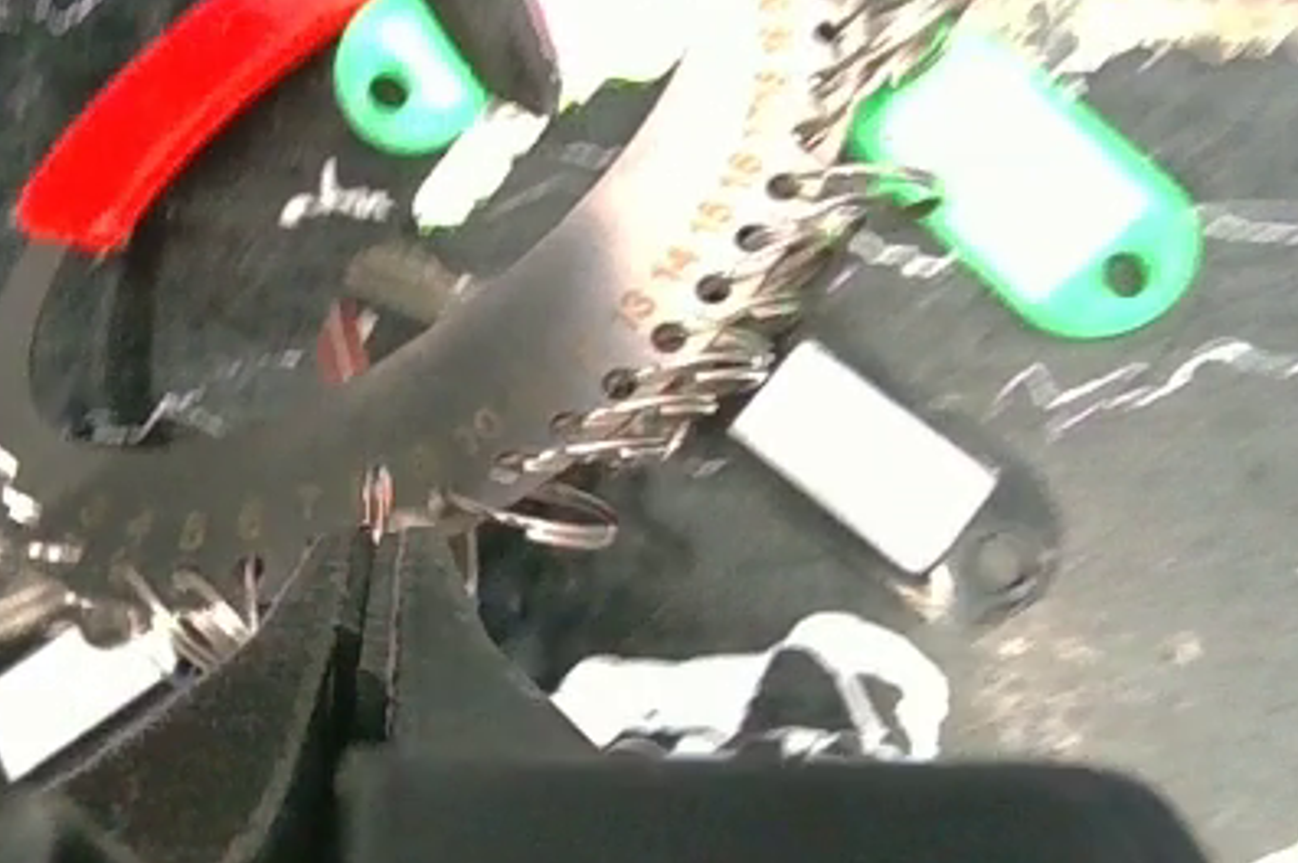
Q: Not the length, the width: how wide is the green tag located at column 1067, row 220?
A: 2.4 cm
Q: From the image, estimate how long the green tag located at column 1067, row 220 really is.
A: 4.2 cm
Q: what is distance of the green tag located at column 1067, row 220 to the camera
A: 17.1 cm
